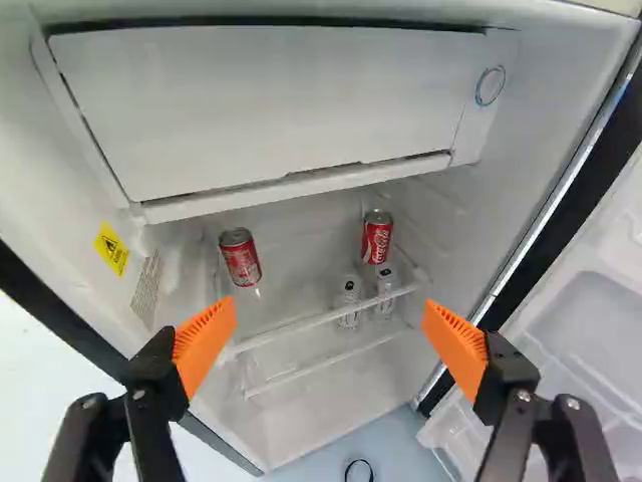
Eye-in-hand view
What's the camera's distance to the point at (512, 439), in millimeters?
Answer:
Around 85 millimeters.
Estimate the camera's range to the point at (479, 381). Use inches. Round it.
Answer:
Around 5 inches.
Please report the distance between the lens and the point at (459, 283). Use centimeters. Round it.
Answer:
Around 40 centimeters.
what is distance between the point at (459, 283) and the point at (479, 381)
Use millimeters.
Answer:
Around 324 millimeters.
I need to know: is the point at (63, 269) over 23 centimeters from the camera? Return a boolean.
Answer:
False
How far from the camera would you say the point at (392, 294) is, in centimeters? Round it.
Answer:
Around 45 centimeters.
